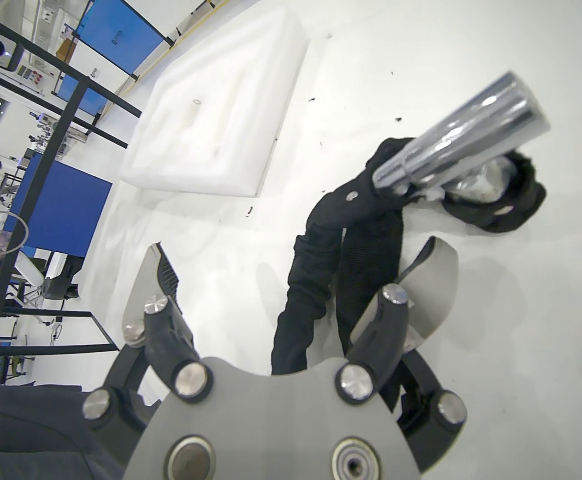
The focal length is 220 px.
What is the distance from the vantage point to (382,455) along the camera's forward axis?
0.047 meters

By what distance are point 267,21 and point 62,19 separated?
6212 millimetres

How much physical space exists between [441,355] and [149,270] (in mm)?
153

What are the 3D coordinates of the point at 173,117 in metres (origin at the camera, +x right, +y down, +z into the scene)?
(-0.158, -0.176, 0.320)

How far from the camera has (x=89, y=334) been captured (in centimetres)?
206.4

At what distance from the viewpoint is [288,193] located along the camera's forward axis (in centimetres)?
19.7

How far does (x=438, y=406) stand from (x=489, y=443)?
68 millimetres

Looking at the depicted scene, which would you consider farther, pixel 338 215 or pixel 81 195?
pixel 81 195

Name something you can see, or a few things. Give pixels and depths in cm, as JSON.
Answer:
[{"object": "lock", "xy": [318, 254], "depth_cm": 12.7}]

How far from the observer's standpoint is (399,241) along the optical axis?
11.8 cm

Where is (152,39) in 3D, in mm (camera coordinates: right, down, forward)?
(-1994, -3111, 3215)

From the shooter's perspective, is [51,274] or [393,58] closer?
[393,58]

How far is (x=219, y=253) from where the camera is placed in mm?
227

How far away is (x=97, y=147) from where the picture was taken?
3.975 meters

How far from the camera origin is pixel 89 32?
3138mm

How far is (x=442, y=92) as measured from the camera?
0.142m

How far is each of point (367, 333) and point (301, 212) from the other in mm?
125

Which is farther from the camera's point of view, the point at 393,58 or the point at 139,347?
the point at 393,58
